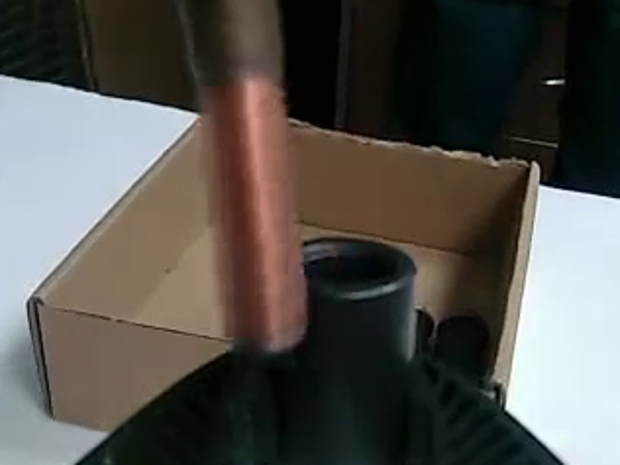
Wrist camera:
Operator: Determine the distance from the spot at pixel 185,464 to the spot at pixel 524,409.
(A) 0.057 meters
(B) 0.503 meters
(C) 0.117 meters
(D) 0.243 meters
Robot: (D) 0.243 meters
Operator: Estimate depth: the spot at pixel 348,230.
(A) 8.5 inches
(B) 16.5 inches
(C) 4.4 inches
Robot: (B) 16.5 inches
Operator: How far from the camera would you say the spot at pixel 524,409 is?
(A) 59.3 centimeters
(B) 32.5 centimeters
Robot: (B) 32.5 centimeters
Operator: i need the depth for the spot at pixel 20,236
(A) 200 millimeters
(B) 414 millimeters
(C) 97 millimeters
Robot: (B) 414 millimeters
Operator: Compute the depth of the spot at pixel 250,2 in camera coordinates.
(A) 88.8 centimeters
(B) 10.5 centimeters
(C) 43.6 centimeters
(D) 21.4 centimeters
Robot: (B) 10.5 centimeters
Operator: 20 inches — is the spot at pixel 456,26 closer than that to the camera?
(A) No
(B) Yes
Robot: (A) No
